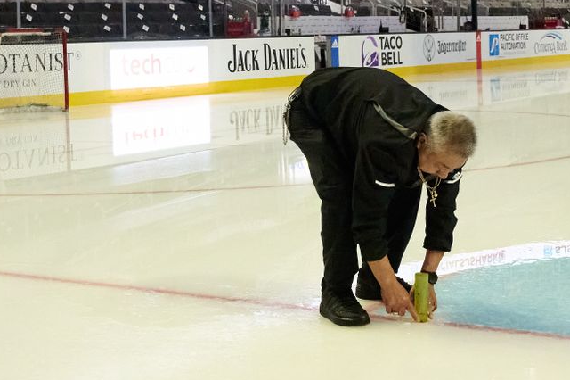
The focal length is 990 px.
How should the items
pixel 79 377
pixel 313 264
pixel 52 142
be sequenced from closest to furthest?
pixel 79 377
pixel 313 264
pixel 52 142

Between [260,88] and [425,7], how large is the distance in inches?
248

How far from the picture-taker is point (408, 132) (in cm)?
295

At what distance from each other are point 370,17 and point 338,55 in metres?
2.86

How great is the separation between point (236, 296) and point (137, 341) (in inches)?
25.0

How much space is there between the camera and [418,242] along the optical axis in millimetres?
4861

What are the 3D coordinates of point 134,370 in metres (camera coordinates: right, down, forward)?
(-0.45, 0.54, 3.00)

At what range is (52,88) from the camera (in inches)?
562

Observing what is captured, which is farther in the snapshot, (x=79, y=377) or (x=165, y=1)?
(x=165, y=1)

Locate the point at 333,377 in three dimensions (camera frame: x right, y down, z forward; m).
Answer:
(0.14, 0.55, 2.90)

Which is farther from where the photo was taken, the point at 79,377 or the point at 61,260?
the point at 61,260

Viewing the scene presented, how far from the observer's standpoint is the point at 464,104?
13611 millimetres

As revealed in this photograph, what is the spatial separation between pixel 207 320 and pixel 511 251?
5.41ft

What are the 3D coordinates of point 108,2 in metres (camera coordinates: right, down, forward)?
(-2.90, -3.08, 16.24)

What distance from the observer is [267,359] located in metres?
3.08

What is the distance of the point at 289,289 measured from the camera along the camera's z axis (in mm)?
3943

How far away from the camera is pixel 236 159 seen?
27.4ft

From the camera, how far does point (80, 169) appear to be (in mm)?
7840

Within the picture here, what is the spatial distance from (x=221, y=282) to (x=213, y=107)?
33.8ft

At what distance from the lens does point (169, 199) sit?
635cm

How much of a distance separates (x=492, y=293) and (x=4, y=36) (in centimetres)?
1080

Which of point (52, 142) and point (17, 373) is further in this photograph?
point (52, 142)

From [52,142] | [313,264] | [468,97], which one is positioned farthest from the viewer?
[468,97]
